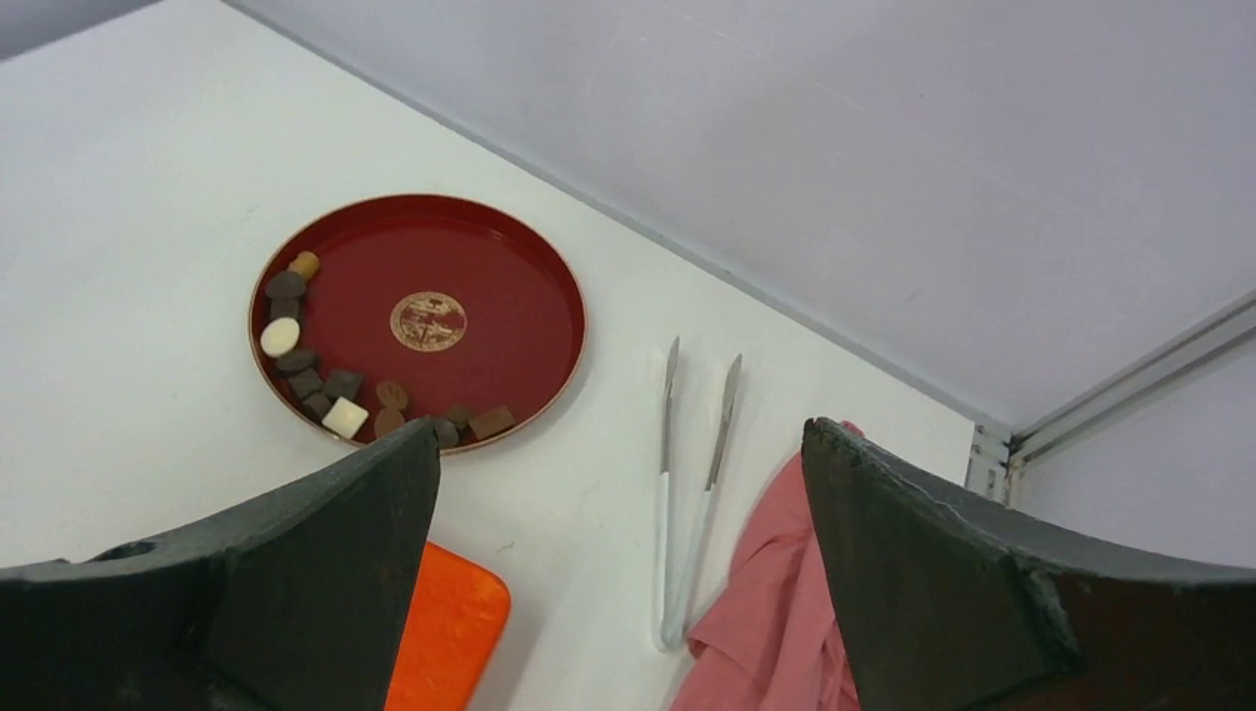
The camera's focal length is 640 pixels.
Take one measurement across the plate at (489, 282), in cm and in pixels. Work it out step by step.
Real size ≈ 30.2 cm
Edge pixels: (250, 307), (584, 334)
Size in pixels = √((584 − 250)² + (334 − 307)²) = 335 px
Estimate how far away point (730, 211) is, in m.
0.711
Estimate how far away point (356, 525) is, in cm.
10.3
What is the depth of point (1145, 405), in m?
0.610
